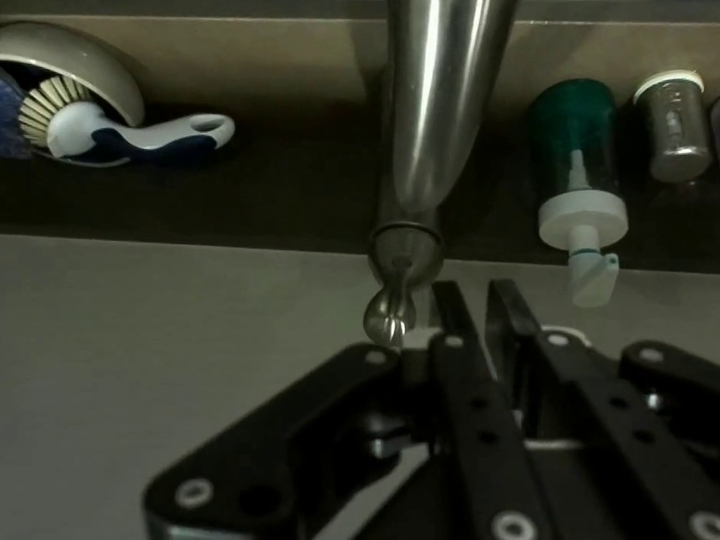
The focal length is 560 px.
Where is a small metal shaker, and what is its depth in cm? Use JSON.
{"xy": [676, 126], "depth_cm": 39.0}
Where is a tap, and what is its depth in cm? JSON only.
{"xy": [446, 88], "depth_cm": 18.9}
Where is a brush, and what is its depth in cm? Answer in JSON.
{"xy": [136, 135], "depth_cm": 44.2}
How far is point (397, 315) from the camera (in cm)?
33.7
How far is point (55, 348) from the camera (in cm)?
46.7
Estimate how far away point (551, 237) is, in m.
0.403
